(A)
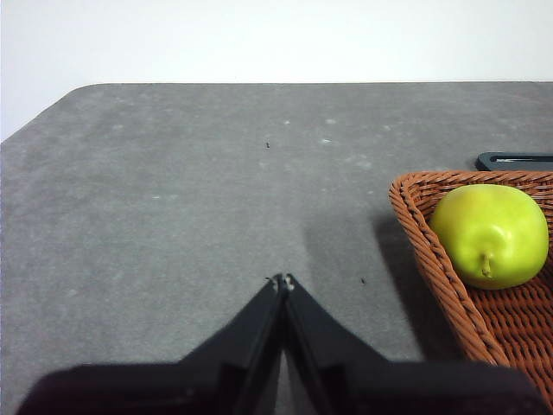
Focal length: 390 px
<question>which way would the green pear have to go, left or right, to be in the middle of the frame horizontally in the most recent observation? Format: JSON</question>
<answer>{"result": "left"}</answer>
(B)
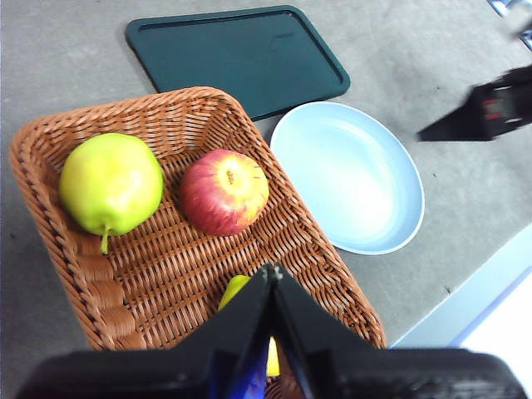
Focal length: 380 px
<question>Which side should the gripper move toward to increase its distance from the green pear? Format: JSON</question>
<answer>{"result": "right"}</answer>
